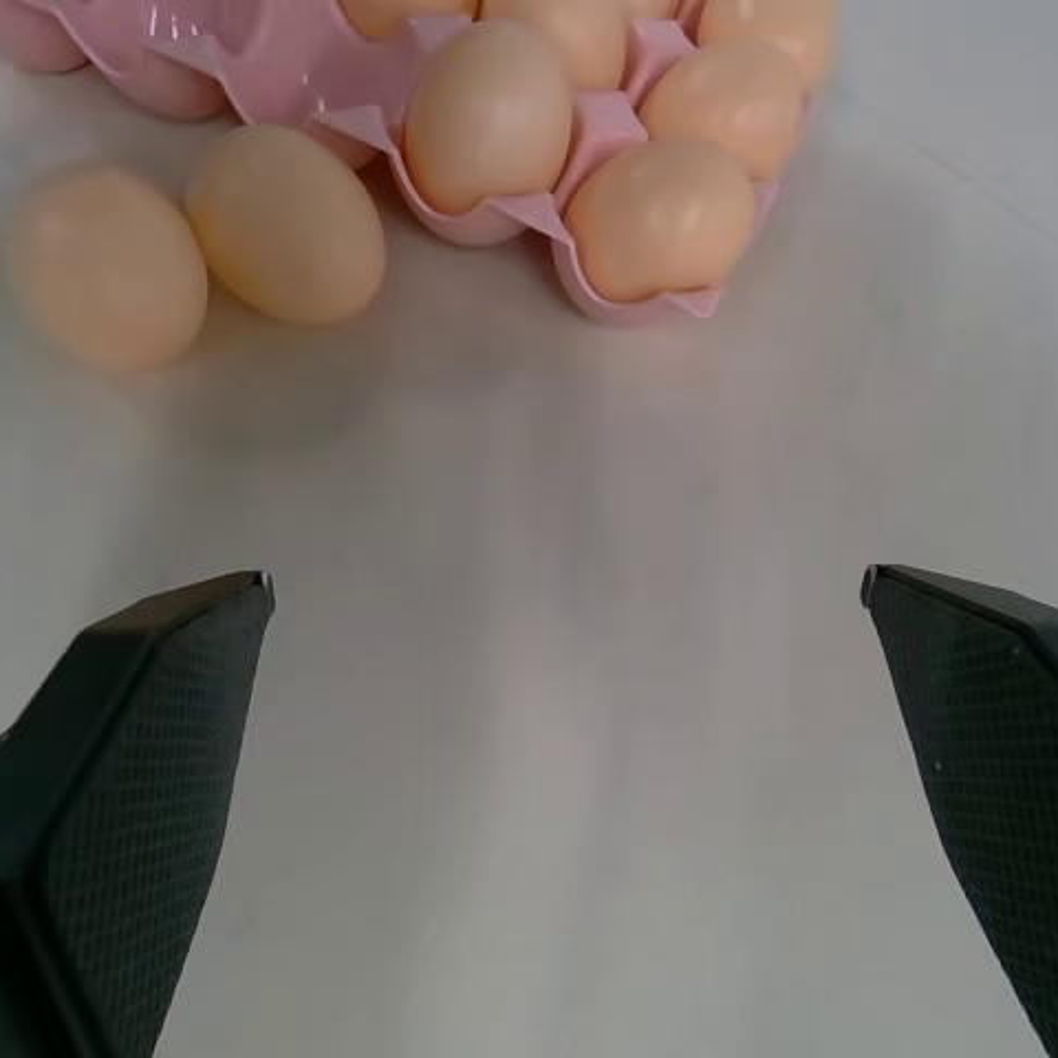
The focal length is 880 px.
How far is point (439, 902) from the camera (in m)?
0.157
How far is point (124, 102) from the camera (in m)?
0.229
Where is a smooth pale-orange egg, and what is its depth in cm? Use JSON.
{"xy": [285, 219], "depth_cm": 17.7}
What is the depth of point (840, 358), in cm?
24.1
